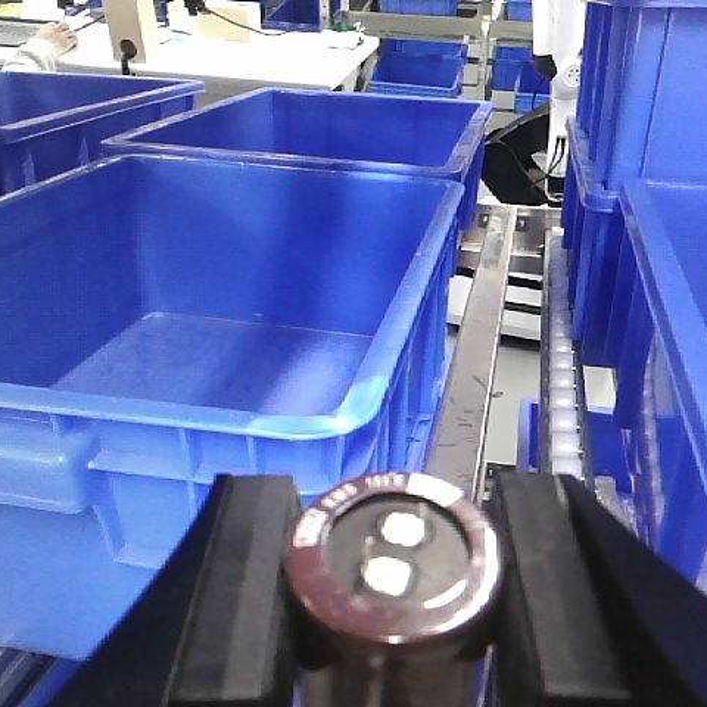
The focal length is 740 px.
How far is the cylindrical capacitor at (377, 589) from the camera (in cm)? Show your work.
Physical span ≈ 2.3 cm
Opposite edges: (292, 589), (498, 589)
Span in pixels = 498 - 292 = 206 px
Depth = focal length × physical span / span in pixels = 740 × 2.3 / 206 = 8.3 cm
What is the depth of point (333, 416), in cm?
27.0
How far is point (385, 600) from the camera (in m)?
0.083
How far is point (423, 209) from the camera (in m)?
0.632
